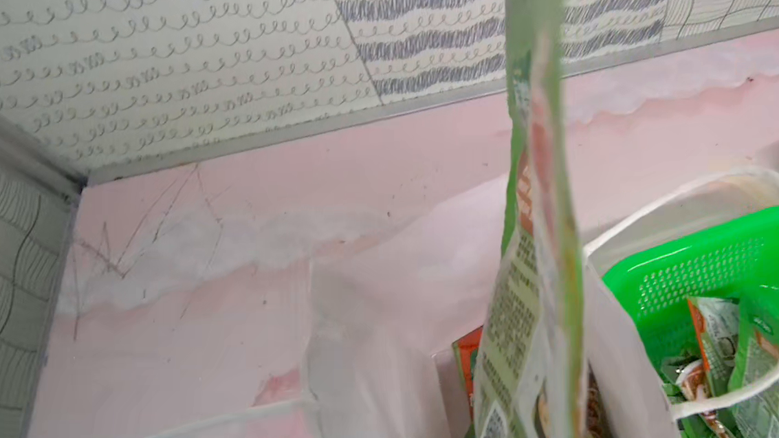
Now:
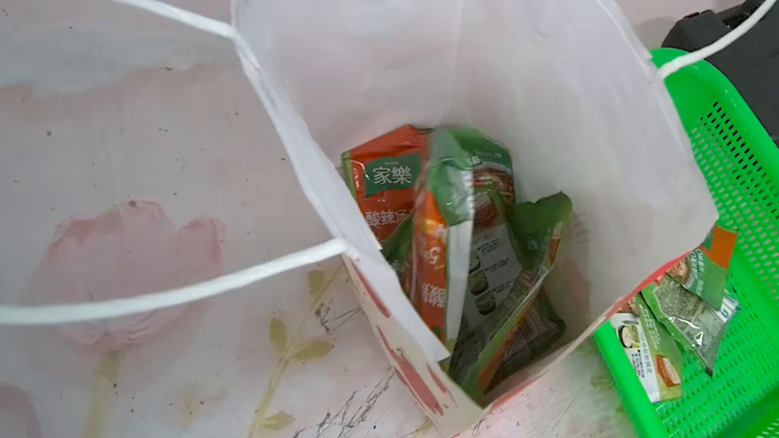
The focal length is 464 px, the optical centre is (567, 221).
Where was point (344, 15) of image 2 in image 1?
[426, 283]
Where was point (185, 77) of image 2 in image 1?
[352, 247]
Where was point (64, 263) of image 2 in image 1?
[262, 412]
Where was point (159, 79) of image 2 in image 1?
[336, 251]
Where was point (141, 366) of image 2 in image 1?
out of view
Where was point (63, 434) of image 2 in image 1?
out of view
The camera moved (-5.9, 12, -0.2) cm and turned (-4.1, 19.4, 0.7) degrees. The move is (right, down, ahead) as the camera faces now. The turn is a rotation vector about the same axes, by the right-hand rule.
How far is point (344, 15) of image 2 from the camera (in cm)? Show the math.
Same point in image 1: (426, 283)
Lens distortion: small, but non-square pixels can throw off triangulation
Estimated depth ≈ 24.5 cm
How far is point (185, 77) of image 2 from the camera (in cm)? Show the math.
Same point in image 1: (352, 247)
Lens distortion: small, but non-square pixels can throw off triangulation
Estimated depth ≈ 41.9 cm
